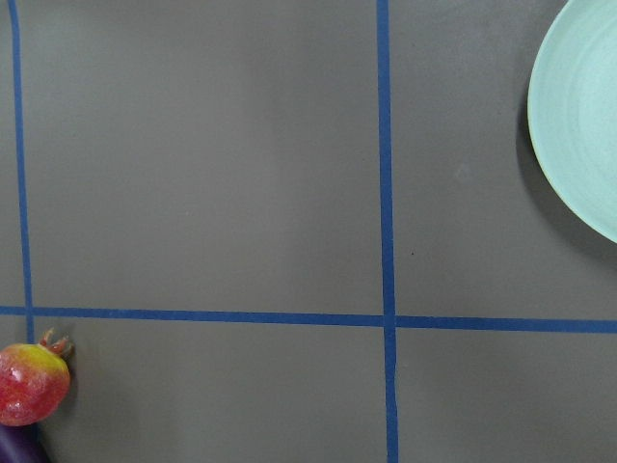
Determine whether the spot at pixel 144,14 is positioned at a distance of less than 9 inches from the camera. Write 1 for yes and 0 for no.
0
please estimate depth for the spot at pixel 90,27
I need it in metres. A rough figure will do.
0.46 metres
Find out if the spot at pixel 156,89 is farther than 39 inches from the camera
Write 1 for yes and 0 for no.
0
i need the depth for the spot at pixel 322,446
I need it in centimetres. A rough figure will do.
41 centimetres
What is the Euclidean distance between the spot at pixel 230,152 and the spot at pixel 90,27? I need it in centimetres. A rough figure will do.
21 centimetres
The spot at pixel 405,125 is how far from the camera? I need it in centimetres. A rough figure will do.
38 centimetres
